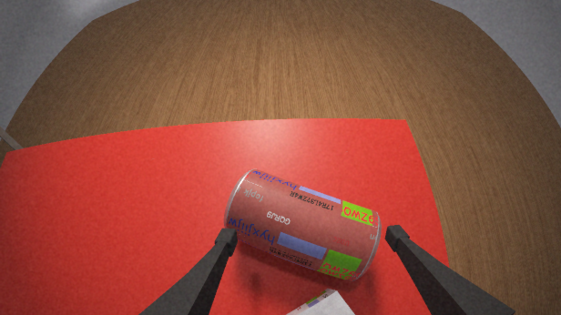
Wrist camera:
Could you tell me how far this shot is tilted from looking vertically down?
31°
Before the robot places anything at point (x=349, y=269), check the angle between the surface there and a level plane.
54°
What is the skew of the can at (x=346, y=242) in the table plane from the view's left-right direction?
23°
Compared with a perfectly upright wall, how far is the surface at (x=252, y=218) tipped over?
61°
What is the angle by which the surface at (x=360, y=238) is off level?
4°
